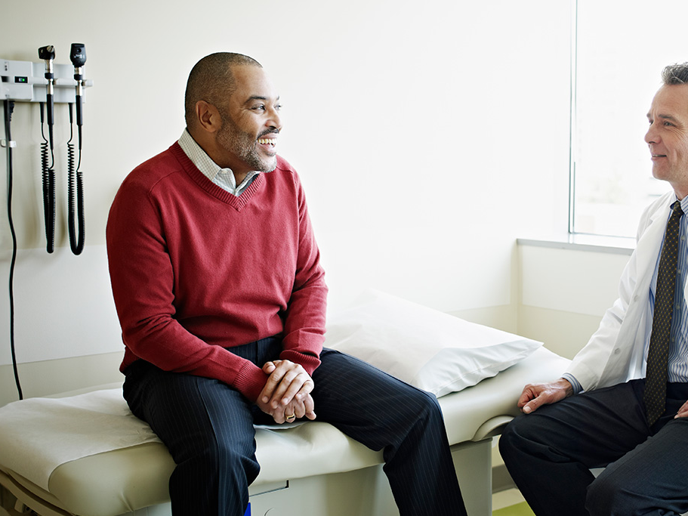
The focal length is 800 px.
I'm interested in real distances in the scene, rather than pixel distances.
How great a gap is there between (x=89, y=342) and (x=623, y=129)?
2075 mm

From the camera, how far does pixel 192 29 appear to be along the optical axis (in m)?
2.45

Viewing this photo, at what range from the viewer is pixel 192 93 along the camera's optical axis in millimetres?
1926

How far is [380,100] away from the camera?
281 centimetres

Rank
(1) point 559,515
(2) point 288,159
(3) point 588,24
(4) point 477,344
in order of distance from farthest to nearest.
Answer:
1. (3) point 588,24
2. (2) point 288,159
3. (4) point 477,344
4. (1) point 559,515

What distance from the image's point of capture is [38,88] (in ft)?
7.28

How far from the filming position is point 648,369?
6.00 ft

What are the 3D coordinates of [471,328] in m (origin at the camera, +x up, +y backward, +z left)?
(-0.21, -2.31, -0.37)

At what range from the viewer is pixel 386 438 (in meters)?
1.76

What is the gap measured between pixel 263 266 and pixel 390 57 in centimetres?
120

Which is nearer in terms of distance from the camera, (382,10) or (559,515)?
(559,515)

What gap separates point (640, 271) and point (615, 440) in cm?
42

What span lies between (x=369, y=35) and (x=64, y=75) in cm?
103

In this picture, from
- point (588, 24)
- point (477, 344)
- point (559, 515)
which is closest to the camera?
point (559, 515)

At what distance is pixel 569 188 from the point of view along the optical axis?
329cm

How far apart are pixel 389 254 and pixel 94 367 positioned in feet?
3.40

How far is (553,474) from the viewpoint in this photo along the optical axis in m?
1.76

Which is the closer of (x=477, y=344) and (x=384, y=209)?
(x=477, y=344)

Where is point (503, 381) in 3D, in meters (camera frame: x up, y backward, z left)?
(-0.33, -2.12, -0.43)

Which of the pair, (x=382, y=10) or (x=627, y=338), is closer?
(x=627, y=338)

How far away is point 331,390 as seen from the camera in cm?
190

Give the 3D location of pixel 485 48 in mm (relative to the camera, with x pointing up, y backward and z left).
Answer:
(813, -3061, -551)

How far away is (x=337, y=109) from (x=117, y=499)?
1542mm
